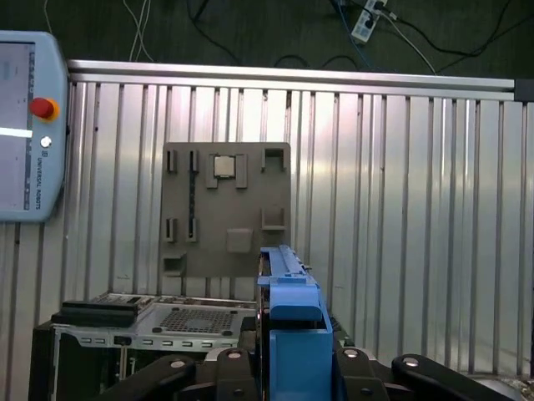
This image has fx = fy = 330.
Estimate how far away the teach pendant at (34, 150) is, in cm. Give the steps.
Actual size: about 29.6 cm
Opposite edges: (34, 32), (34, 221)
Apparent size = 221 - 32 = 189 px
Distance from the camera = focal length * actual size / apparent size = 330 * 29.6 / 189 = 51.7 cm
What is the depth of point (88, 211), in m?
0.546
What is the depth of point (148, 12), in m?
1.417
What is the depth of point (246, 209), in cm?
53.8
